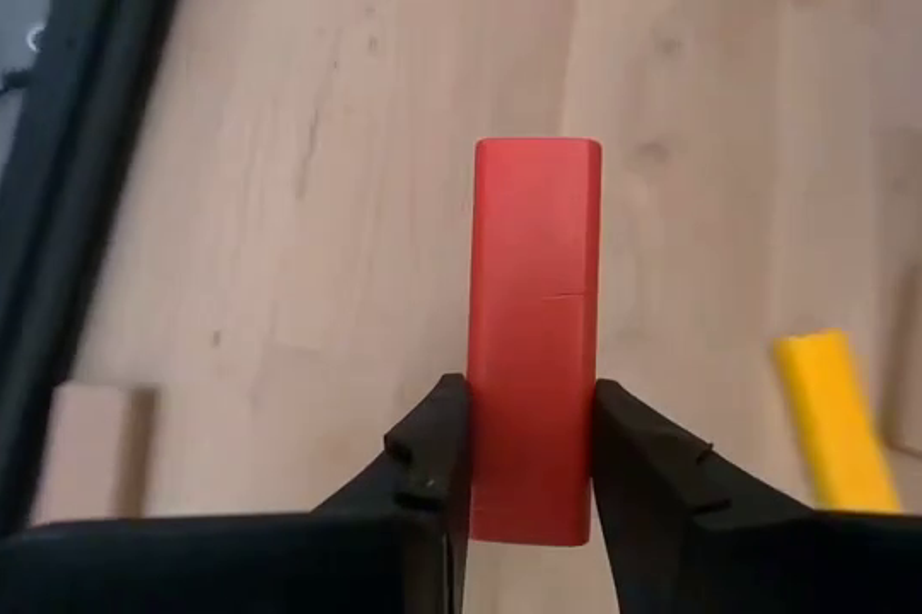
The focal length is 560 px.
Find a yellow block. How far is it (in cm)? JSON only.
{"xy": [840, 446], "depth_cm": 19.8}
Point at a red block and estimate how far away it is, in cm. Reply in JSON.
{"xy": [538, 173], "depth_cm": 10.3}
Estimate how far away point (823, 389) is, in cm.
20.1
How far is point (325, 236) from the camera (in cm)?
20.4
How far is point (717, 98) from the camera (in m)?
0.23
